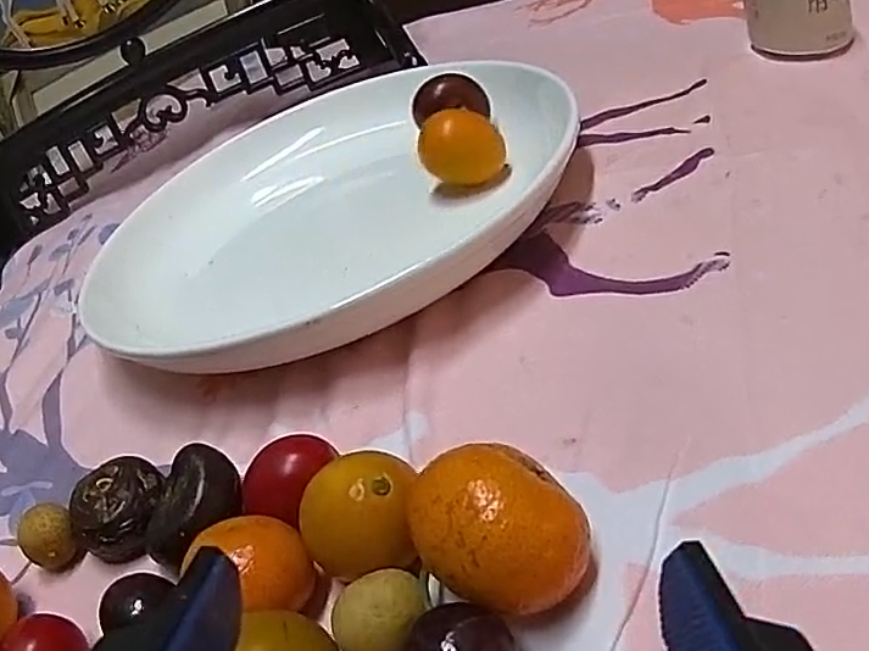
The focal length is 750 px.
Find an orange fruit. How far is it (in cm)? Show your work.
Position in the image: (496, 528)
Endpoints: (430, 462), (566, 597)
Size in the image = √((566 - 430)² + (597 - 462)²) = 192 px
Actual size ≈ 4.5 cm
Depth = focal length × actual size / size in the image = 750 × 4.5 / 192 = 17.6 cm
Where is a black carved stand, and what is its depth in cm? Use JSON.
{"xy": [327, 33], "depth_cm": 52.3}
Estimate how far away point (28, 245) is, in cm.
54.4
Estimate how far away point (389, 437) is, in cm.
24.6
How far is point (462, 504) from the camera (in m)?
0.165
